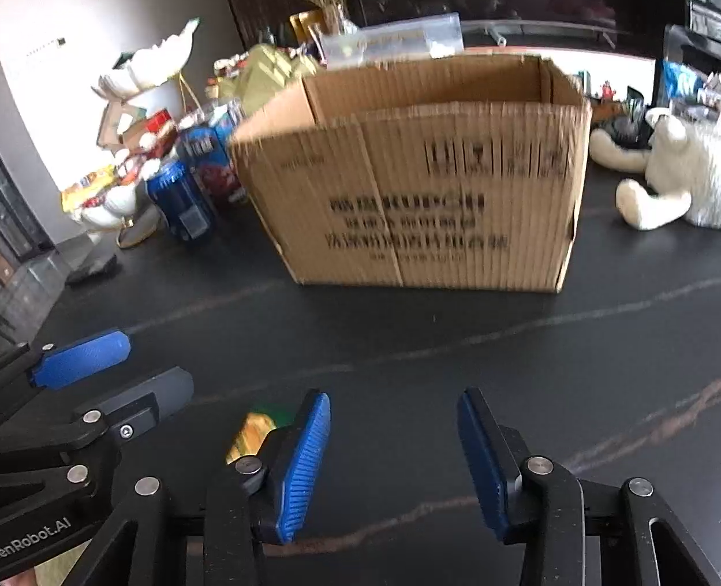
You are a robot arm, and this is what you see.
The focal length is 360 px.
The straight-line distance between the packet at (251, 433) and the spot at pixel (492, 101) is 13.5 in.
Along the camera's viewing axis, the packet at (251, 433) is 9.0 in out.
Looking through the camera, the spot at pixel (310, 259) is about 11.7 in away.
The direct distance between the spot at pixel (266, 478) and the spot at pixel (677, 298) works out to 12.7 in.
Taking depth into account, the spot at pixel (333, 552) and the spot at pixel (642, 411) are 8.6 in apart.
